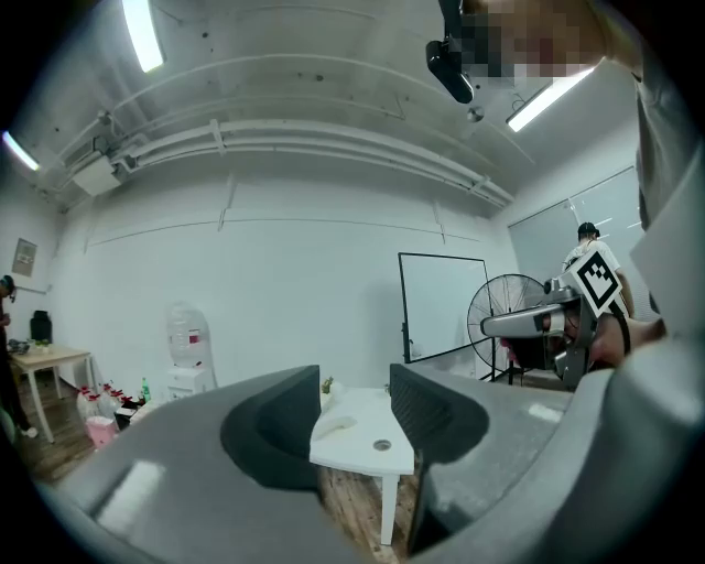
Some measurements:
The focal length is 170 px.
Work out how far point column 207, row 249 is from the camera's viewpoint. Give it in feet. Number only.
3.9
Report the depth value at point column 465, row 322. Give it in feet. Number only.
4.6
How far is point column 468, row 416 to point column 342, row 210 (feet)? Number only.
5.8
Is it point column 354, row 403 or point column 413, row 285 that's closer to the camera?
point column 354, row 403
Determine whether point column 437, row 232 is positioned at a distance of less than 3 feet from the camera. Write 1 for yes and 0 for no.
0
